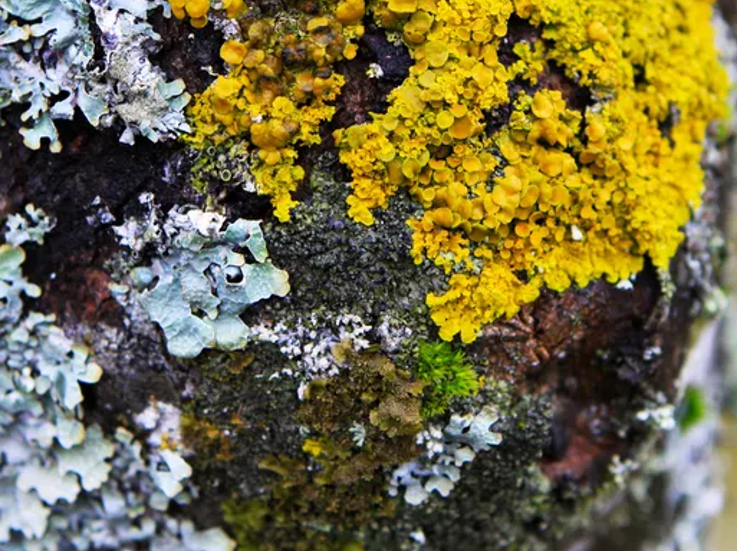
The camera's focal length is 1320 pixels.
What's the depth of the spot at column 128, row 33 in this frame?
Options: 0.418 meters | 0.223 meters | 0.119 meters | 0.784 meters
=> 0.119 meters
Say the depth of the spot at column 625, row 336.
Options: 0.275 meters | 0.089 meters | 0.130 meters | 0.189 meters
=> 0.130 meters
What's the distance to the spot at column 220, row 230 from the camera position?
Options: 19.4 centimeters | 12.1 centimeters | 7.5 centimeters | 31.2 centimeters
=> 12.1 centimeters
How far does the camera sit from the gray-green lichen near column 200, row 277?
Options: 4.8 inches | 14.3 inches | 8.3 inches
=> 4.8 inches
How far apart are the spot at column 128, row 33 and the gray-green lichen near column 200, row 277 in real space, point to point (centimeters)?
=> 2.3 centimeters.
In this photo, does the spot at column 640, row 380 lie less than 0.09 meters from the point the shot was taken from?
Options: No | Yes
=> No
